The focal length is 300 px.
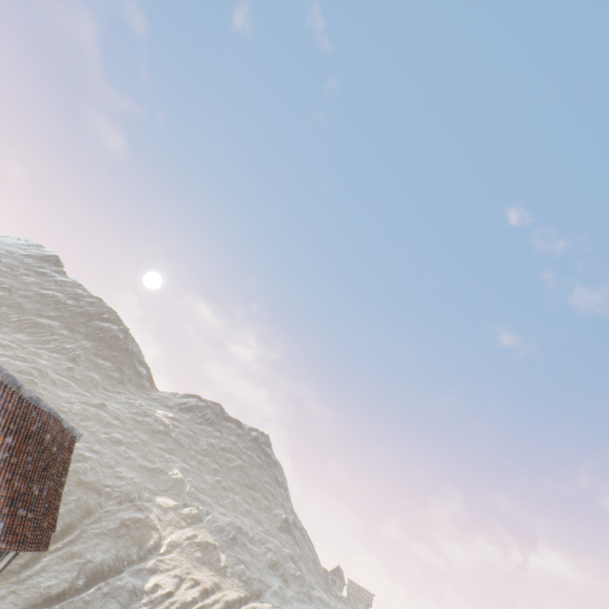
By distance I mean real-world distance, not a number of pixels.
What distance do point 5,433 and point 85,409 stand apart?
64.9 m

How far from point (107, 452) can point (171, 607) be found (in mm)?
29055

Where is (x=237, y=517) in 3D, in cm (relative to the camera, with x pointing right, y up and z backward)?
(-1386, -4394, -6291)

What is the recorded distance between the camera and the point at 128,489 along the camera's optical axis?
4472 cm

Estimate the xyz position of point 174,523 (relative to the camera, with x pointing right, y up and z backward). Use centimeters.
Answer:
(-1938, -3273, -4544)

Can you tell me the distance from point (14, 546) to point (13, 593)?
82.6ft

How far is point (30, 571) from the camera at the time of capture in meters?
25.6

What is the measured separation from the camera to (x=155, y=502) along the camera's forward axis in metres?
47.3

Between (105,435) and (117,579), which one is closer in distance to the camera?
(117,579)

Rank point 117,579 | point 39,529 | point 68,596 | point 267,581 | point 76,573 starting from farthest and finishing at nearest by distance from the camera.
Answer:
point 267,581
point 117,579
point 76,573
point 68,596
point 39,529

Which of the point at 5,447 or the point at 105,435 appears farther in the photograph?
the point at 105,435

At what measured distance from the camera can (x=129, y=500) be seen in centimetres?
4309

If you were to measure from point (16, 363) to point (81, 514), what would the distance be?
4108cm

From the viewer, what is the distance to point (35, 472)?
9922 mm

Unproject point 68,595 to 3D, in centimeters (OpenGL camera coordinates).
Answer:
(-2000, -2458, -2575)

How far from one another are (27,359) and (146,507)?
1723 inches

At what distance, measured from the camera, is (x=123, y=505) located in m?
41.0

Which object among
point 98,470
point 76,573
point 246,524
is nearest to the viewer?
point 76,573

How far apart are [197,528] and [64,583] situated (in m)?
25.0

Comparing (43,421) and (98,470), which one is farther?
(98,470)

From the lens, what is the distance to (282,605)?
42.4m

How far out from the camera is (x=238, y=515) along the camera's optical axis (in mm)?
64312

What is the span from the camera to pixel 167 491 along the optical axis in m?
53.8
